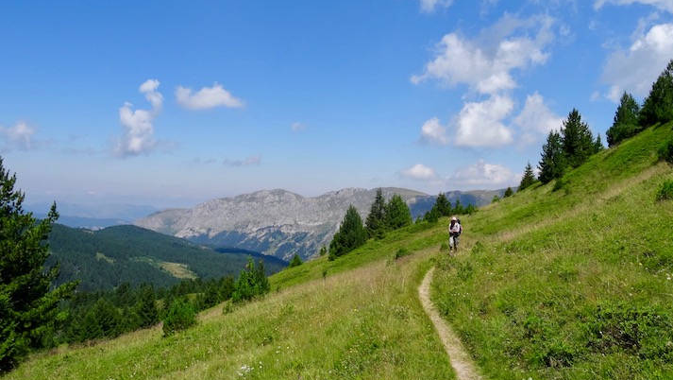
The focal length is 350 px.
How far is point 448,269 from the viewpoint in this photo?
1840 cm

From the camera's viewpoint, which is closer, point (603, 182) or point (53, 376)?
point (53, 376)

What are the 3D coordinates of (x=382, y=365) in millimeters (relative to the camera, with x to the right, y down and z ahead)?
(1109, 4150, 8491)

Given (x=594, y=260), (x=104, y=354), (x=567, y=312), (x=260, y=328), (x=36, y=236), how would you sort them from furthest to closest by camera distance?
(x=36, y=236), (x=104, y=354), (x=260, y=328), (x=594, y=260), (x=567, y=312)

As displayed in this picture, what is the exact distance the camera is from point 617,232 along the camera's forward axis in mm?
13026

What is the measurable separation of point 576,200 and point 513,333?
2964 centimetres

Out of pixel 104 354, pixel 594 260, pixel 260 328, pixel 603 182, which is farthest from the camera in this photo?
pixel 603 182

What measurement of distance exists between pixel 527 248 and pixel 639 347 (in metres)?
10.2

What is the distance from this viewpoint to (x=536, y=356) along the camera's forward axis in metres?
7.76

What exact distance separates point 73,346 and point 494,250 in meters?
32.0

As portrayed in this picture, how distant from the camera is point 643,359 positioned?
21.0 ft

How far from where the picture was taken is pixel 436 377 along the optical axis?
7.98m

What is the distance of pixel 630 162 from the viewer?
118ft

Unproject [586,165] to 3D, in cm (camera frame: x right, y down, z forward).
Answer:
(3256, -312, 4504)

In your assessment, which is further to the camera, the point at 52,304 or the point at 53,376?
the point at 52,304

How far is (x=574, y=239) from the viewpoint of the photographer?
47.7ft

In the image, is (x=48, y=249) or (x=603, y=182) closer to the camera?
(x=48, y=249)

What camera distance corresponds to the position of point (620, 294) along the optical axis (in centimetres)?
875

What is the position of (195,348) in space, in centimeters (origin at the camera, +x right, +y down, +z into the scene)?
(-573, 646, 1488)

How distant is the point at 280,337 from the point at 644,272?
37.5ft

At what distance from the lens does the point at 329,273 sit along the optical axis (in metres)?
53.0

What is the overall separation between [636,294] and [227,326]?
15757mm

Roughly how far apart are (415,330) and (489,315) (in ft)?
8.00
